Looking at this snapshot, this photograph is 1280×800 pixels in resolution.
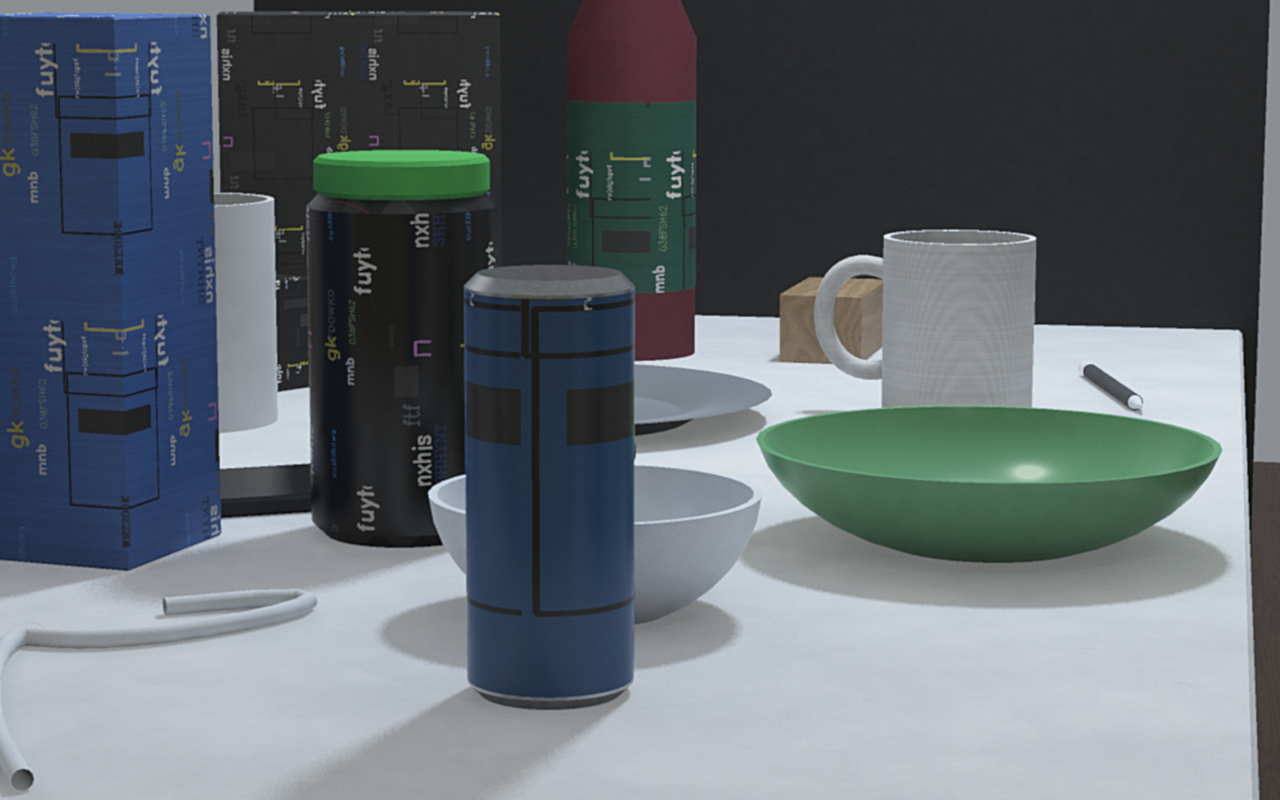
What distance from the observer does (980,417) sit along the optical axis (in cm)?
120.7

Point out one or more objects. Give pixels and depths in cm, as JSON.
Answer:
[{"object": "box", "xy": [107, 289], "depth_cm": 105.4}, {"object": "can", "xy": [549, 484], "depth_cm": 85.7}]

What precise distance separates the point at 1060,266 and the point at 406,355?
791mm

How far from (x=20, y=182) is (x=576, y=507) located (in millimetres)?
316

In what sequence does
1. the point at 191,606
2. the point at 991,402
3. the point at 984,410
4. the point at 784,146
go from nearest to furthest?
the point at 191,606
the point at 984,410
the point at 991,402
the point at 784,146

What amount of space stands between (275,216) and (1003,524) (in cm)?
67.2

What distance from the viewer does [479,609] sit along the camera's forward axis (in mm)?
874

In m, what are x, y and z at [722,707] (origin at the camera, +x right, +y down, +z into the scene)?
(0.026, 0.096, 0.876)

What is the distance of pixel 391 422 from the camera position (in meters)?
1.099

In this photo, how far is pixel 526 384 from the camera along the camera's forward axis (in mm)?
853

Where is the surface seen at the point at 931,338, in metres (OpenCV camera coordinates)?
(0.145, -0.031, 1.401)

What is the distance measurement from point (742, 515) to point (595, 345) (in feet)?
0.455

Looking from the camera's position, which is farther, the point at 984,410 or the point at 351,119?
the point at 351,119

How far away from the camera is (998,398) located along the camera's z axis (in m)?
1.405

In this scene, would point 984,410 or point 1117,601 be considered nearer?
point 1117,601

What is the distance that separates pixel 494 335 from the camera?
855 mm

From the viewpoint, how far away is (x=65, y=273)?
1.059 metres

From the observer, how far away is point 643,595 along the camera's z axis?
96.0 cm
